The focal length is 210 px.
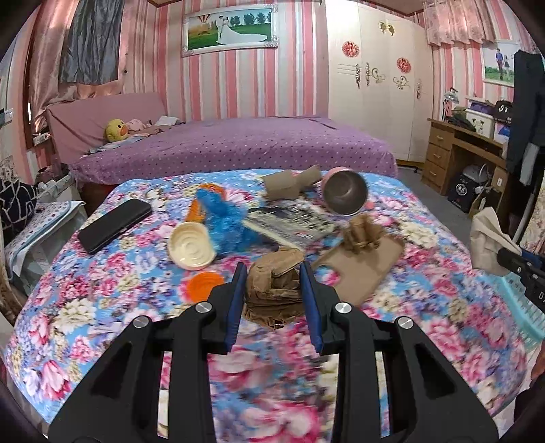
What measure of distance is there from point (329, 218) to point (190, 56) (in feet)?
10.26

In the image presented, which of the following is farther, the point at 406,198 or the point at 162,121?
the point at 162,121

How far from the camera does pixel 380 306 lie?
18.0 cm

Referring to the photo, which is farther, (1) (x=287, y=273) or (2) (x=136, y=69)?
(2) (x=136, y=69)

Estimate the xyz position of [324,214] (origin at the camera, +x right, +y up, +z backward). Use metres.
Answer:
(0.083, 0.004, -0.330)

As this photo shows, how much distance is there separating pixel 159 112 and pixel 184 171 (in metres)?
2.12

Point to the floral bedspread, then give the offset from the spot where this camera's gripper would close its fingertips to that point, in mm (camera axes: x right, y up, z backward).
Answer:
(102, 299), offset (-201, -63, -44)

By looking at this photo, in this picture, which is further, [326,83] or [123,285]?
[326,83]

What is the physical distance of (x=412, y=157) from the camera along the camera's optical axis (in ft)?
7.61

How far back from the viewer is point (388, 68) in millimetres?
1772

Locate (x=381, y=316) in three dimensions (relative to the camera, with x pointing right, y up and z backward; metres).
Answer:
(0.106, -0.097, -0.168)

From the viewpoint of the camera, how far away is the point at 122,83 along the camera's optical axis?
1.51 metres

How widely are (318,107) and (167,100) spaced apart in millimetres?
2144

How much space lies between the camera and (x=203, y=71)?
7.474 feet

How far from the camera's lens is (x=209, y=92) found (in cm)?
245.1

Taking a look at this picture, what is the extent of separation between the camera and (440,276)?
0.655ft

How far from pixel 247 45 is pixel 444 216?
297.4cm

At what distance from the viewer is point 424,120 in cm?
205.3
